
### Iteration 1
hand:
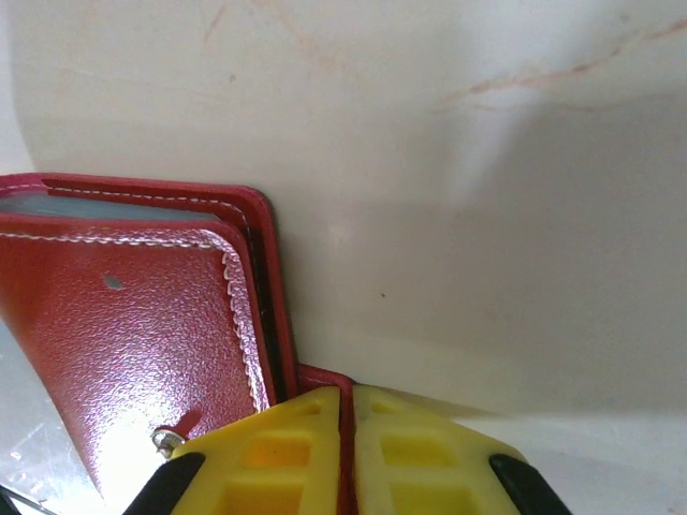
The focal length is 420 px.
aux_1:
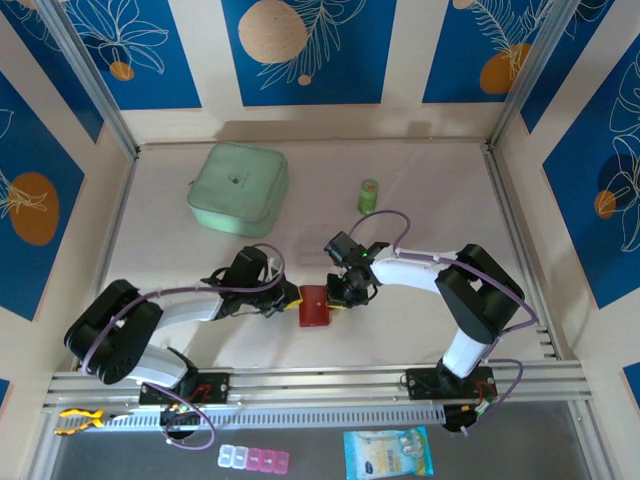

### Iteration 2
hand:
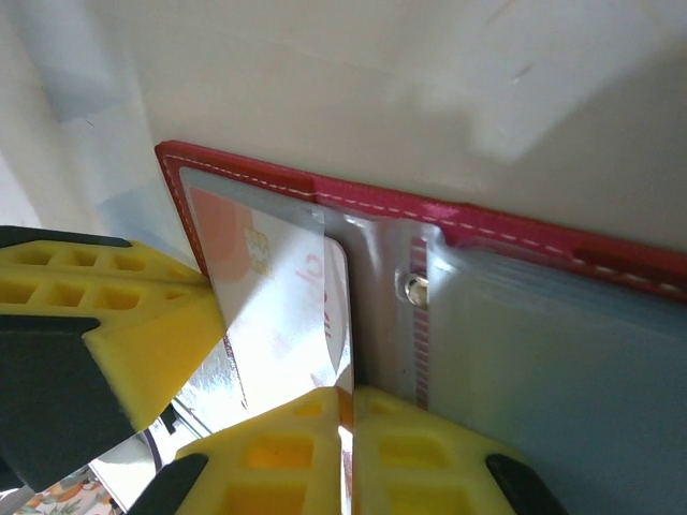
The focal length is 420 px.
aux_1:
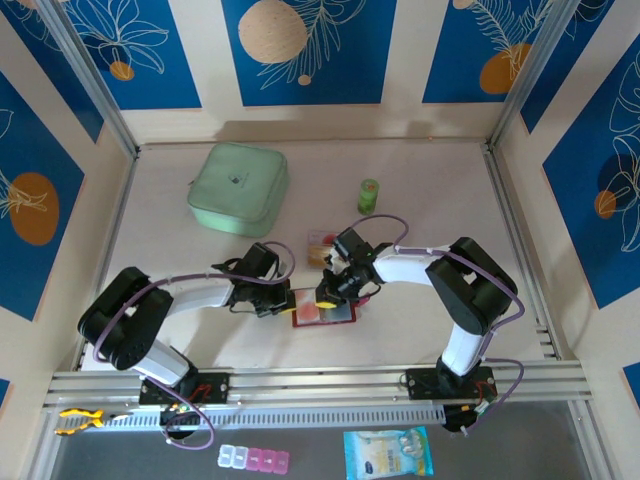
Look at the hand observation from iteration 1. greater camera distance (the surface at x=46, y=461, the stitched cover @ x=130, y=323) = surface at x=46, y=461
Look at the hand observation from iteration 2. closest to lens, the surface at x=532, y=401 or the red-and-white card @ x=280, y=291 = surface at x=532, y=401
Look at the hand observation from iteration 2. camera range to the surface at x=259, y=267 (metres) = 0.097
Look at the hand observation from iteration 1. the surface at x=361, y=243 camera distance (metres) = 0.072
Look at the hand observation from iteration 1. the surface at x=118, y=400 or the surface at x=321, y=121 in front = surface at x=321, y=121
